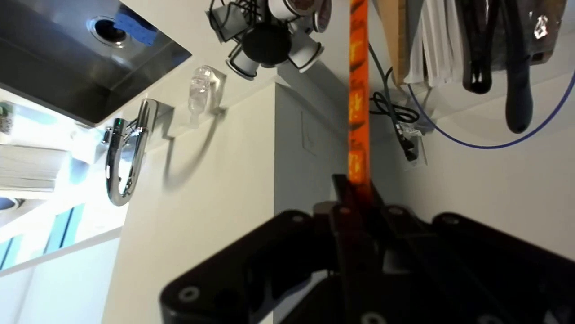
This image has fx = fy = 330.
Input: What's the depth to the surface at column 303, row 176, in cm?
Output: The depth is 79.1 centimeters.
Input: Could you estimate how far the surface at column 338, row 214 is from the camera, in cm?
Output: 12.6 centimeters from the camera.
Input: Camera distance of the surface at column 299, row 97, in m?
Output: 0.874 meters.
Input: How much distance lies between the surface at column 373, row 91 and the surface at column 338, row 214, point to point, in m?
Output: Looks like 0.911 meters.
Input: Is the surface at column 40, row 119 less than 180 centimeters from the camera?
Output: Yes
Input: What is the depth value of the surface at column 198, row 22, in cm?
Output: 78.3 centimeters from the camera.
